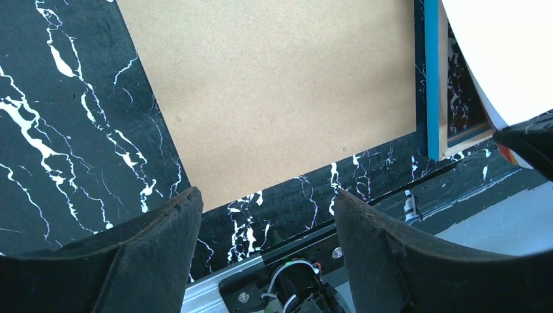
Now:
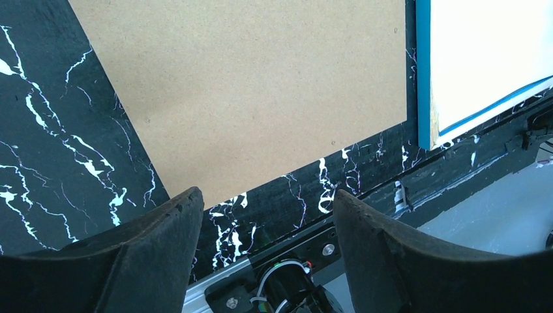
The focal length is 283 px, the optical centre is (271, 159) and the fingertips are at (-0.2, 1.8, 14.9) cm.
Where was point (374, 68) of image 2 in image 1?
[385, 81]
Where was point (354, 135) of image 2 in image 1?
[365, 142]
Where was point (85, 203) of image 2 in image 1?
[120, 191]
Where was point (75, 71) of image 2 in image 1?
[122, 75]
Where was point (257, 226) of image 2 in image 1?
[271, 224]
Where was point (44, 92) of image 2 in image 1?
[96, 92]
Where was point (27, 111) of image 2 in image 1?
[80, 108]
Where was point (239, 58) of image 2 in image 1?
[260, 68]
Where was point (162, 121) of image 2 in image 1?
[191, 121]
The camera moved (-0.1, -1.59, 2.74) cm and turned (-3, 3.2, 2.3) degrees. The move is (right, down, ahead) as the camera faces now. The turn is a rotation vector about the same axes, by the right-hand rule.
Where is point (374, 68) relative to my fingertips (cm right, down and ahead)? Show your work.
Same point in image 1: (385, 81)
Lens distortion: small
Corrected for the turn = (385, 81) rotated by (3, -3.2, -2.3) degrees = (365, 62)
Shift in x = 365 − 374 = -9 px, too small to triangulate
Depth ≈ 32.0 cm
Right of the camera ≈ 11.8 cm
Down from the camera ≈ -10.3 cm
From the fingertips = (right, down, depth) − fingertips = (11.8, -10.3, 32.0) − (-0.2, 1.8, 14.9) = (12.0, -12.1, 17.1) cm
Between the fingers? no
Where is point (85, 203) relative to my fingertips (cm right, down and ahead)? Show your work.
Same point in image 1: (120, 191)
Lens distortion: small
Corrected for the turn = (120, 191) rotated by (3, -3.2, -2.3) degrees = (101, 183)
Shift in y = 183 − 203 = -20 px
Pixels from centre = 183 − 159 = 24 px
Depth = (focal length × move down − pixels from centre × move ahead) / shift = (283 × (-1.59) − 24 × 2.74) / (-20) = (-449.97 − 65.76) / (-20) = -515.73 / (-20) = 25.8 cm
Right of the camera ≈ -17.2 cm
Down from the camera ≈ 4.1 cm
From the fingertips = (right, down, depth) − fingertips = (-17.2, 4.1, 25.8) − (-0.2, 1.8, 14.9) = (-17.0, 2.3, 10.9) cm
Between the fingers? no
